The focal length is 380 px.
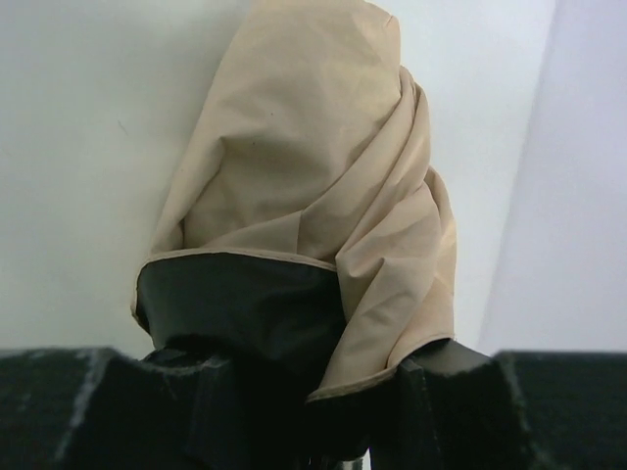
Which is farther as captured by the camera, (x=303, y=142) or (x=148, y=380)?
(x=303, y=142)

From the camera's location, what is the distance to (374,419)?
93mm

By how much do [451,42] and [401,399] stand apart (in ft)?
0.958

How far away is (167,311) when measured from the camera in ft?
0.310

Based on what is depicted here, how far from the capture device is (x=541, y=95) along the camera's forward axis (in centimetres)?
49.2

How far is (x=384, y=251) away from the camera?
0.349 ft

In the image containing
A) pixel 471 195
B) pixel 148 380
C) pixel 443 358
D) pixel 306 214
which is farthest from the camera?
pixel 471 195

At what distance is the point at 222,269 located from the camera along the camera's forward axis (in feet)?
0.321

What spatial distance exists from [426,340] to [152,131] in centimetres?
10.9

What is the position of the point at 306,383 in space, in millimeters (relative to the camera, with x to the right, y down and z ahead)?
(-1, 39, 96)

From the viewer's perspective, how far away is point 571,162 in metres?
0.485

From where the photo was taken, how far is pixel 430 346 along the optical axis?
0.091m

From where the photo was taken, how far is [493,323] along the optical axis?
584mm

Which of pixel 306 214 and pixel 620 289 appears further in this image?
pixel 620 289

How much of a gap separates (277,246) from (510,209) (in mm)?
526

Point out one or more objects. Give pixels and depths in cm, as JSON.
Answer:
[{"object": "umbrella", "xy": [313, 177], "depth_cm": 11.0}]

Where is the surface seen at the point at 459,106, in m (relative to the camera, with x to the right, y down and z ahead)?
(0.132, -0.109, 0.339)

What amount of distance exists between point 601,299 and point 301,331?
0.553 m
